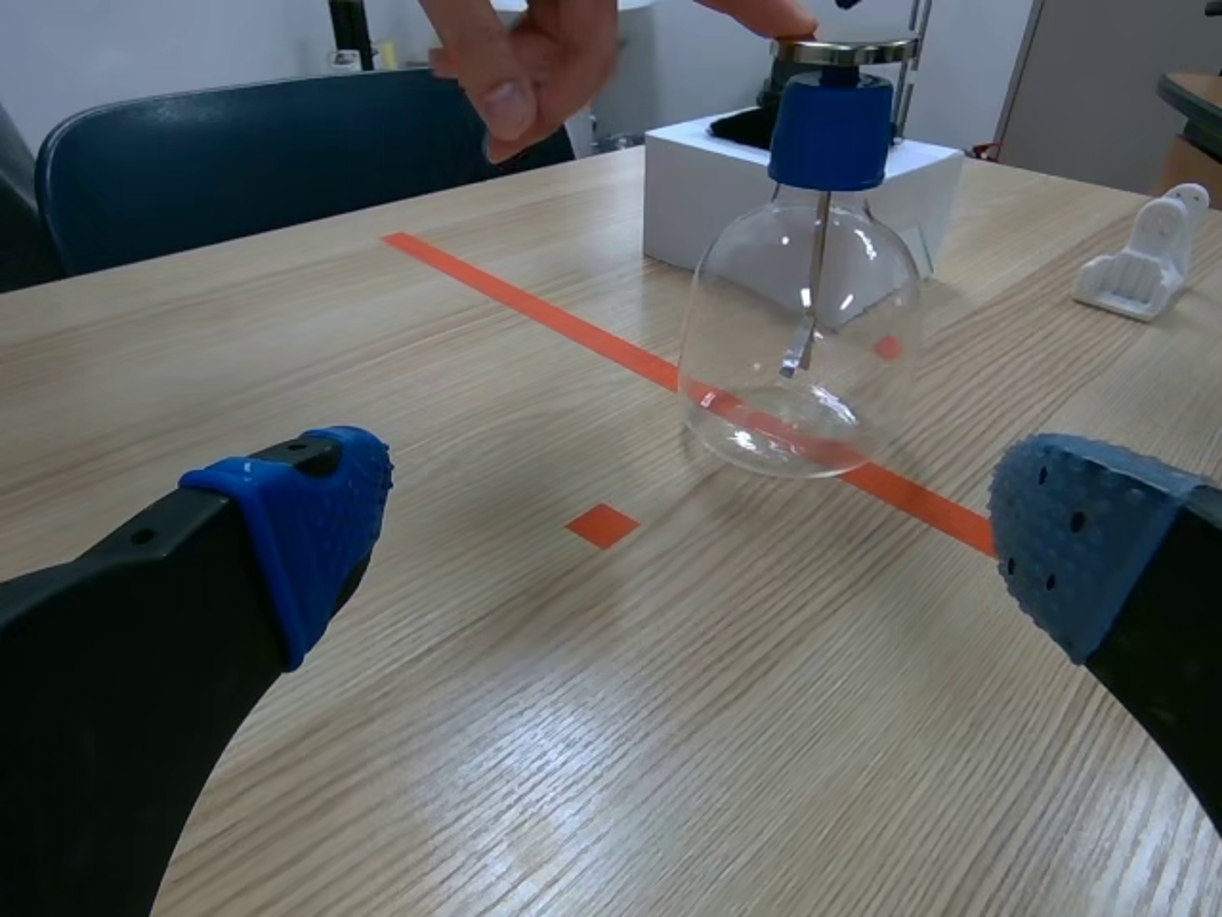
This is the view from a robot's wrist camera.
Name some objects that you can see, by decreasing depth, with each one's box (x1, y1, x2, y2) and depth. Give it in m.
1. dark blue chair: [36, 69, 573, 275]; 0.511 m
2. white box: [643, 117, 964, 277]; 0.444 m
3. white plastic clip: [1073, 185, 1211, 321]; 0.435 m

